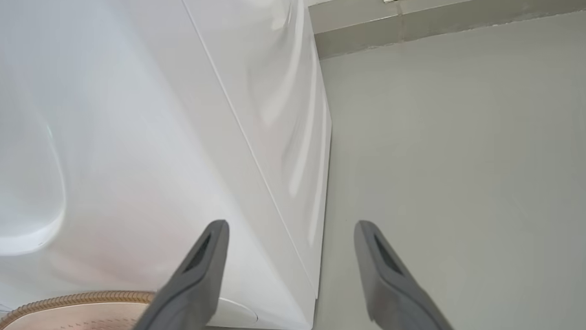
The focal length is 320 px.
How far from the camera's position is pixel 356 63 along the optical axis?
0.927 meters

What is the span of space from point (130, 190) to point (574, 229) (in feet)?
1.646

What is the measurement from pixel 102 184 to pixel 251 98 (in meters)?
0.125

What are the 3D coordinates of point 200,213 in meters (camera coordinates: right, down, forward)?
(-0.064, 0.034, 0.221)

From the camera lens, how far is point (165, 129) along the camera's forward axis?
173mm

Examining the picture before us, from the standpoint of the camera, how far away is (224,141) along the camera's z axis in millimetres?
207

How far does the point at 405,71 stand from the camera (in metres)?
0.817

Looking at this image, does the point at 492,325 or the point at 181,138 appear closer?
the point at 181,138

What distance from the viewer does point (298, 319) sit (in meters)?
0.346

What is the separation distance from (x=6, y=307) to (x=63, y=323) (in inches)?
9.31

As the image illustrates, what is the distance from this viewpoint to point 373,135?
2.197 ft

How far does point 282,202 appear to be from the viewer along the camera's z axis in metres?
0.309

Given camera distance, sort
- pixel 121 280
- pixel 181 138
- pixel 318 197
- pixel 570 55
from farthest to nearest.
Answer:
pixel 570 55, pixel 318 197, pixel 121 280, pixel 181 138

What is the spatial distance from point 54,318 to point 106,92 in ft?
1.146

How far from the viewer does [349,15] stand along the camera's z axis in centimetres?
101.2

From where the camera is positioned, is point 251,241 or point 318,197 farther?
point 318,197

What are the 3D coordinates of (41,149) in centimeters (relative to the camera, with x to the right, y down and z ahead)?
(-17.0, -1.1, 21.2)

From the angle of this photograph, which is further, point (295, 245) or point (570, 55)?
point (570, 55)

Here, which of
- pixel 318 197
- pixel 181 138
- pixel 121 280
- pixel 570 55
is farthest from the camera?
pixel 570 55

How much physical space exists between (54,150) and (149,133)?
0.074 meters

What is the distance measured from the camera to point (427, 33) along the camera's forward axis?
909 millimetres

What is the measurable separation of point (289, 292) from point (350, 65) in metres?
0.756

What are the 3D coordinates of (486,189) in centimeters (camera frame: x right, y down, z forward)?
(29.2, 3.7, 48.4)
